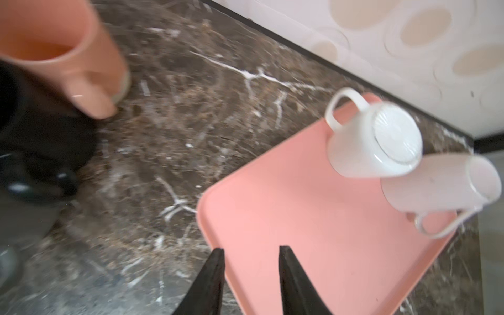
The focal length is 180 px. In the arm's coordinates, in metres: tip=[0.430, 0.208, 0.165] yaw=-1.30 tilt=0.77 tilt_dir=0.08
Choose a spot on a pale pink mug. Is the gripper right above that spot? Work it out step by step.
Pale pink mug: pixel (436, 185)
Spot straight below the gripper: (229, 229)
Error right in the picture ~ 0.264 m
Error up in the picture ~ 0.051 m
Picture right, in the arm's axes = (cos(yaw), sin(yaw)) = (cos(-1.30), sin(-1.30)) = (0.267, -0.964)
Picture up, in the arm's axes = (-sin(yaw), cos(yaw)) = (0.964, 0.267)
Move = error right * picture right + error up * picture up = 0.264 * (0.267, -0.964) + 0.051 * (0.964, 0.267) = (0.120, -0.241) m
Goal = tip + move = (0.430, 0.208) + (0.120, -0.241) = (0.550, -0.033) m
Length of the move = sqrt(0.120**2 + (-0.241)**2) = 0.269 m
Lined up (within 0.02 m)? 0.269 >= 0.02, so no
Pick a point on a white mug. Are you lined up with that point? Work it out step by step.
White mug: pixel (373, 142)
Spot straight below the gripper: (229, 229)
Error right in the picture ~ 0.162 m
Error up in the picture ~ 0.095 m
Picture right, in the arm's axes = (cos(yaw), sin(yaw)) = (cos(-1.30), sin(-1.30)) = (0.267, -0.964)
Picture up, in the arm's axes = (-sin(yaw), cos(yaw)) = (0.964, 0.267)
Move = error right * picture right + error up * picture up = 0.162 * (0.267, -0.964) + 0.095 * (0.964, 0.267) = (0.135, -0.131) m
Goal = tip + move = (0.430, 0.208) + (0.135, -0.131) = (0.565, 0.077) m
Length of the move = sqrt(0.135**2 + (-0.131)**2) = 0.188 m
Lined up (within 0.02 m)? 0.188 >= 0.02, so no
